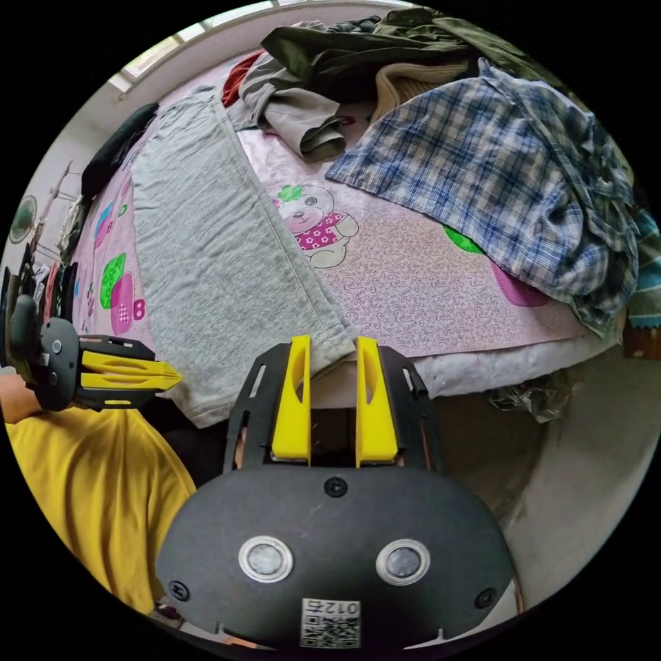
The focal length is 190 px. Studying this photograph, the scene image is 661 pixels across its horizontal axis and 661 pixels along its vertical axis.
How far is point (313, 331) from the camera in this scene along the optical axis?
0.20m

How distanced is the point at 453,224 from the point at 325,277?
18.5 cm

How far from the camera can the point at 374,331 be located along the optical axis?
0.670 feet

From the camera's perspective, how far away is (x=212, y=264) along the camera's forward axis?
0.732 ft

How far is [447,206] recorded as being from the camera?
0.20m

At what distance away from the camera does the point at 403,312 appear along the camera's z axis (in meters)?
0.20

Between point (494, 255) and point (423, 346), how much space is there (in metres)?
0.17

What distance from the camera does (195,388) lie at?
21.7 centimetres

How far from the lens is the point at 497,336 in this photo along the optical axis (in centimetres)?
18.8

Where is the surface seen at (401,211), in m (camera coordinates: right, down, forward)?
(0.088, -0.160, 0.207)

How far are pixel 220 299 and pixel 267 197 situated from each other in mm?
149

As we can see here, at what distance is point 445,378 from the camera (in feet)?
0.66

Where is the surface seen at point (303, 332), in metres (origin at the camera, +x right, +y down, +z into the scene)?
(-0.030, -0.006, 0.203)

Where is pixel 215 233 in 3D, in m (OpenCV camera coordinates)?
(-0.168, -0.152, 0.227)

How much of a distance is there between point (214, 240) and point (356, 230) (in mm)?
198

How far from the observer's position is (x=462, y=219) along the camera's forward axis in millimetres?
194

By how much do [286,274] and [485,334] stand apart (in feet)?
0.82

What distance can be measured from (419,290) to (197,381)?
0.988ft
